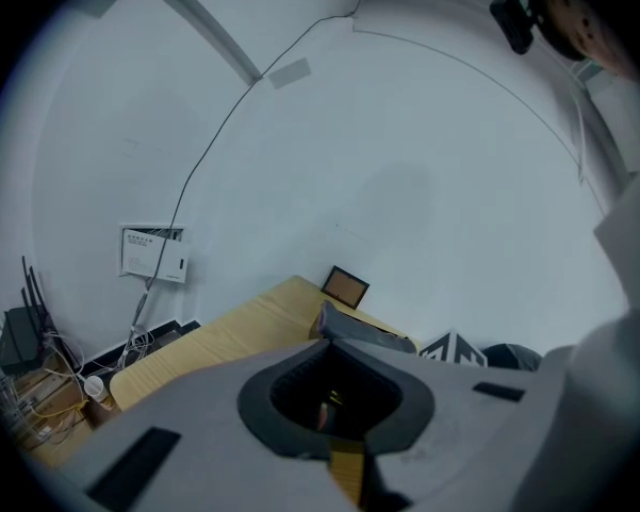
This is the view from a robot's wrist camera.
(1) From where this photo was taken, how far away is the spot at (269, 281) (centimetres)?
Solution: about 67.5 cm
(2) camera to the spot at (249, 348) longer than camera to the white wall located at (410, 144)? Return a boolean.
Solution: false
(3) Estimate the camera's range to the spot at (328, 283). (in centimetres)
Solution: about 59.4 cm
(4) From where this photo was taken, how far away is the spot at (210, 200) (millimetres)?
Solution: about 695 mm
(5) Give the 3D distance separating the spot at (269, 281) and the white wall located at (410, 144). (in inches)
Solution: about 31.2 in
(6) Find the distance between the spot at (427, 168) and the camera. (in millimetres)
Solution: about 477 mm
